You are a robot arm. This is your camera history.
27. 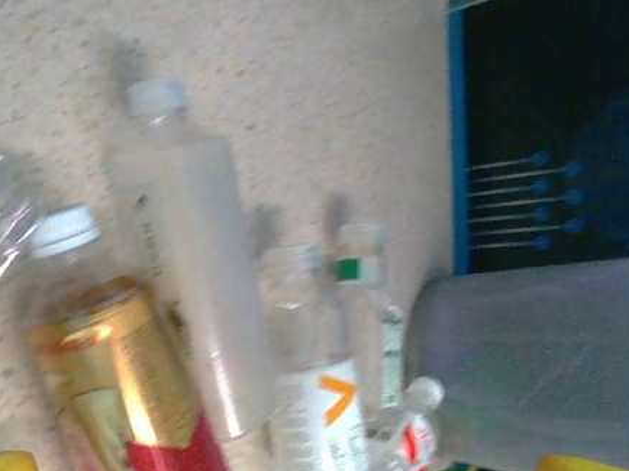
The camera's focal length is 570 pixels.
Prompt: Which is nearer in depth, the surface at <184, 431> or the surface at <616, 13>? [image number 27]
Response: surface at <184, 431>

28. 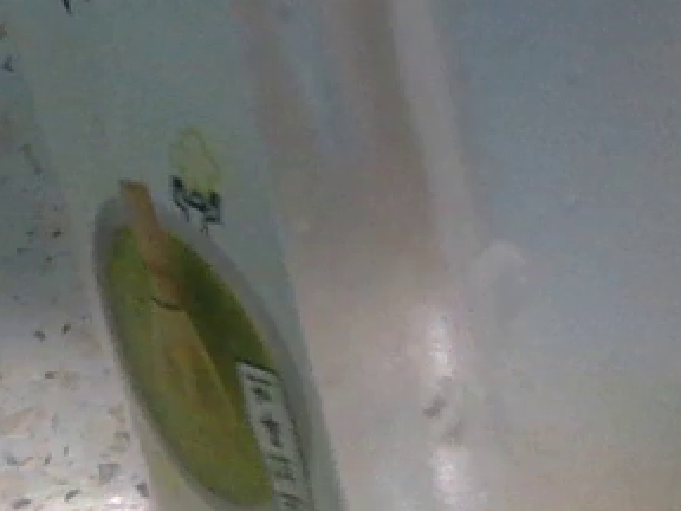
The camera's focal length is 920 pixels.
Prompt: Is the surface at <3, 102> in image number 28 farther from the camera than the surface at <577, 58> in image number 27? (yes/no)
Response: No.

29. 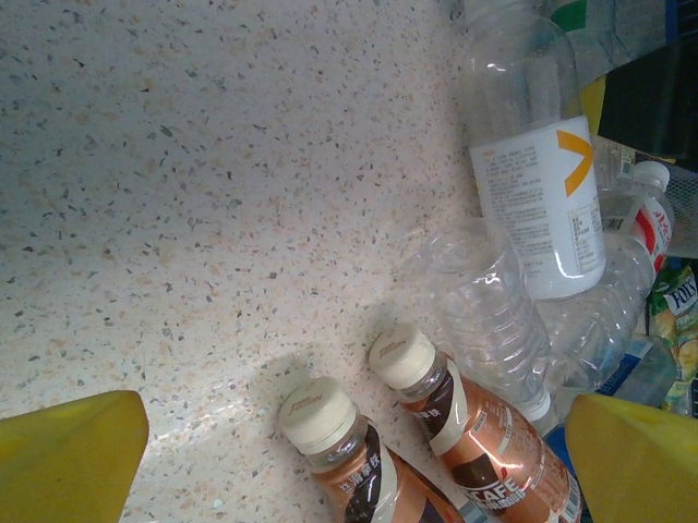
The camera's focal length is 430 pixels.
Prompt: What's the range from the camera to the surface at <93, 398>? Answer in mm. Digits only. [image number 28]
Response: 122

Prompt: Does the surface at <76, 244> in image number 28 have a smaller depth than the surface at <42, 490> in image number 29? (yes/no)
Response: No.

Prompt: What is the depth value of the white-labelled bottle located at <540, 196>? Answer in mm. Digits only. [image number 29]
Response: 234

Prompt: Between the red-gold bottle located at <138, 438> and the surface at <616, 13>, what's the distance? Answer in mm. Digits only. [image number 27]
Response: 754

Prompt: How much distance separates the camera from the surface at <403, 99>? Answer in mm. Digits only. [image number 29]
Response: 239

